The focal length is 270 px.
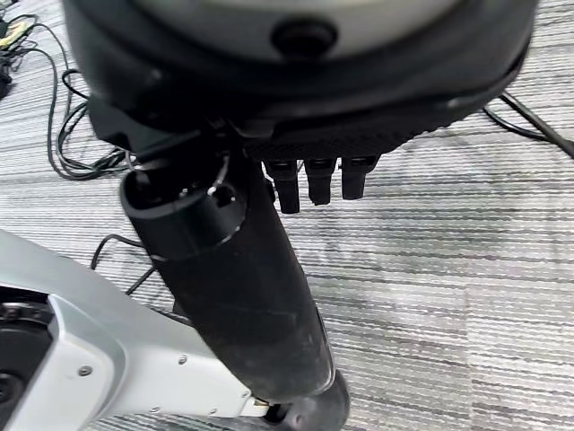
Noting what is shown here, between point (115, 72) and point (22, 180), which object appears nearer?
point (115, 72)

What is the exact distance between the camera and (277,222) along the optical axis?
78 mm

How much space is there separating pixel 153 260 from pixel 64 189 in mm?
433

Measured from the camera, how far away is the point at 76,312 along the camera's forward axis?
0.375ft

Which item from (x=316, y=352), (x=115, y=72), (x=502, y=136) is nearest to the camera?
(x=115, y=72)

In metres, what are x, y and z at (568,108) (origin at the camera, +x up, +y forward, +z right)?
(0.091, 0.211, 0.224)

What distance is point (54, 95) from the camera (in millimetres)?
476

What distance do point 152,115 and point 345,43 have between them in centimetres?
3.8

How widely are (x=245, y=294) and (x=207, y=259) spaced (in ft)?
0.049

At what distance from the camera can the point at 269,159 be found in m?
0.072

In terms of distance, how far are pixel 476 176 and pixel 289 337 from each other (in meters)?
0.223

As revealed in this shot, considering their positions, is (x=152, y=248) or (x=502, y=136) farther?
(x=502, y=136)

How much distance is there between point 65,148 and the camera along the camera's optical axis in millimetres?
415

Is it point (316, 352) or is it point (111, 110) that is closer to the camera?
point (111, 110)

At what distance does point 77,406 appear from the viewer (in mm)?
110

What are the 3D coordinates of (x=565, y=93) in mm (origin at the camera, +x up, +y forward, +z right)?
(105, 215, 227)

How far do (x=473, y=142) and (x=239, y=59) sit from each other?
258 millimetres

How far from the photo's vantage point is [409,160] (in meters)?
0.246

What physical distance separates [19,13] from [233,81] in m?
1.056

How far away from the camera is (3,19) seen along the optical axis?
0.704 m

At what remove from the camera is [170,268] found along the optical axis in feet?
0.211

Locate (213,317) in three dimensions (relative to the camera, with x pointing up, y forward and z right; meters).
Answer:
(-0.025, 0.074, -0.020)

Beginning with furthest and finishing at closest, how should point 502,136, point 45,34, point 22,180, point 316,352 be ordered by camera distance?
point 45,34 > point 22,180 > point 502,136 > point 316,352
